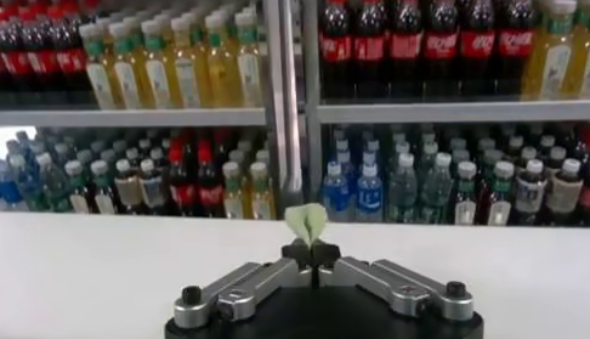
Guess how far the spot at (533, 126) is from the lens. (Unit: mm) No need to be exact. Maybe 1034 mm.
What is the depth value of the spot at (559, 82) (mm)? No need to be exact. I'd estimate 793 mm.
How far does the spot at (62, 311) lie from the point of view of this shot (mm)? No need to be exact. I'd say 307 mm.
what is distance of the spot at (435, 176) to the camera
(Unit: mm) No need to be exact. It's roughly 899 mm from the lens.
